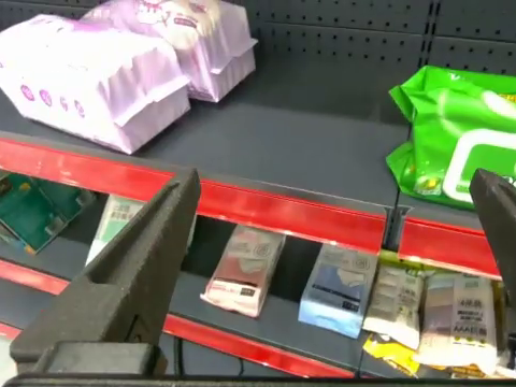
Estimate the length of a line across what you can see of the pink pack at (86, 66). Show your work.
True size ≈ 12.5 cm
Edges: (64, 130), (100, 27)
Size in the image = √((100 - 64)² + (130 - 27)²) = 109 px
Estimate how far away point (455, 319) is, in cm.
60.2
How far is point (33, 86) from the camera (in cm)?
39.1
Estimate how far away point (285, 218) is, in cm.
34.4
